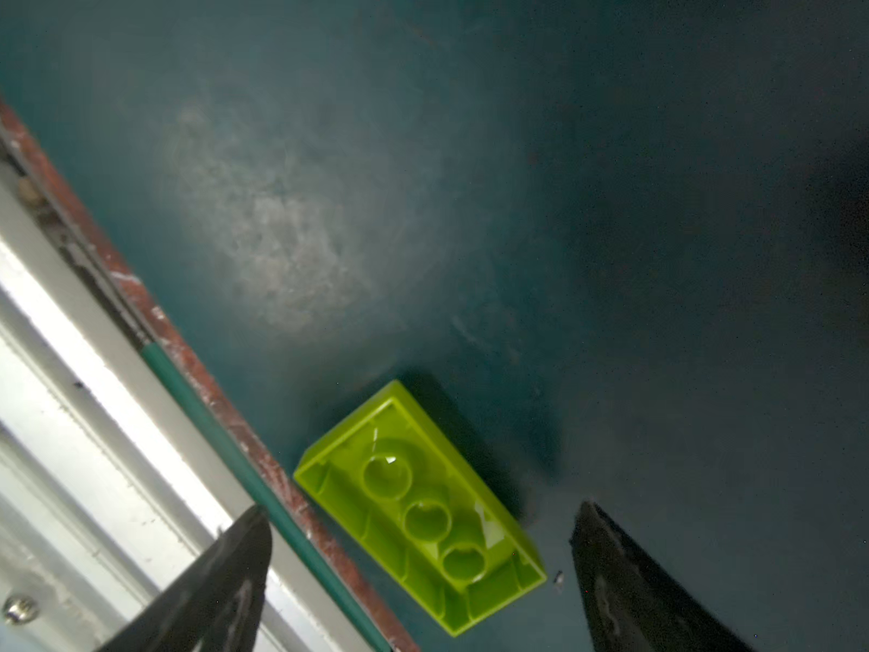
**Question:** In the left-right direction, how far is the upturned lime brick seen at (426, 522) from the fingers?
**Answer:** 0.2 cm to the right

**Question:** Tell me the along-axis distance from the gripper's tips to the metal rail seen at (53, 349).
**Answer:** approximately 2.0 cm

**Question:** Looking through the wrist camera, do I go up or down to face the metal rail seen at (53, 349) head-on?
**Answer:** up

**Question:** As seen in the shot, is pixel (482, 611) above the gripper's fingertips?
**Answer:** no

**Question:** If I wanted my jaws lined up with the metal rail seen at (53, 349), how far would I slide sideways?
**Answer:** 9.7 cm to the left

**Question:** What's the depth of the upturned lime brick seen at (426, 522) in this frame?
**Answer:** approximately 9.9 cm

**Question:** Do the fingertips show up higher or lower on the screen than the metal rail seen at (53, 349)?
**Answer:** lower

